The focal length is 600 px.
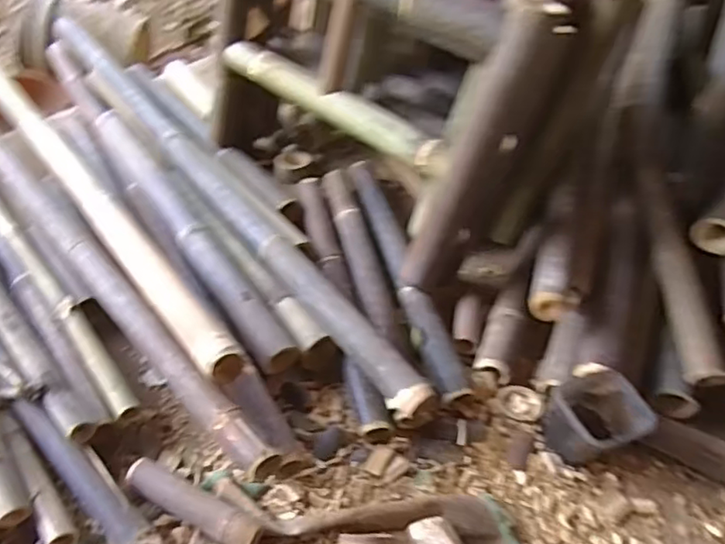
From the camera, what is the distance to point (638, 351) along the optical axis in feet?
3.608

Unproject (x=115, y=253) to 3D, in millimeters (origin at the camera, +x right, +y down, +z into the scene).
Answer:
(-452, -34, 1054)

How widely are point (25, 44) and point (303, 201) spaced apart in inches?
48.11

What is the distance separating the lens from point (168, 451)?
94.3 centimetres

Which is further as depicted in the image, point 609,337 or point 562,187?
point 562,187

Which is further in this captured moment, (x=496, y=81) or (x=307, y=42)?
(x=307, y=42)

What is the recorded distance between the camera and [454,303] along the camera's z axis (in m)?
1.181

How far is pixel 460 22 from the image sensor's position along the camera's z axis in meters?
0.973

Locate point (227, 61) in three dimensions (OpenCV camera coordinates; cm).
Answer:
(-28.8, -43.5, 127.2)

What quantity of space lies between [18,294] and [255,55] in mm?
671

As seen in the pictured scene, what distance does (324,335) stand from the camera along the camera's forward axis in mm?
1055

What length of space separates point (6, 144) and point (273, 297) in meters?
0.921

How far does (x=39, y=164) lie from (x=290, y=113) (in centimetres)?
63.3

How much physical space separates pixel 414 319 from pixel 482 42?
0.465 meters

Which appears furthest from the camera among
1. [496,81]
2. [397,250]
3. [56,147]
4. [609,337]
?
[56,147]

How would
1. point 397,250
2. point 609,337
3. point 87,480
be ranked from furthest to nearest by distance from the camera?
point 397,250
point 609,337
point 87,480

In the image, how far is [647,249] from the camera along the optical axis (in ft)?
3.897

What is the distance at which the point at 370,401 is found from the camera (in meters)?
0.984

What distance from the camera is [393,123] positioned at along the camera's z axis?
112.8cm

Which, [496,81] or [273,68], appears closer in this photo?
[496,81]

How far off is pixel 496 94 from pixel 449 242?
267mm

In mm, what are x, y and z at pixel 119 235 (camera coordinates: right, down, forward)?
(-453, -67, 1077)

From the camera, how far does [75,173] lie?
1299 mm
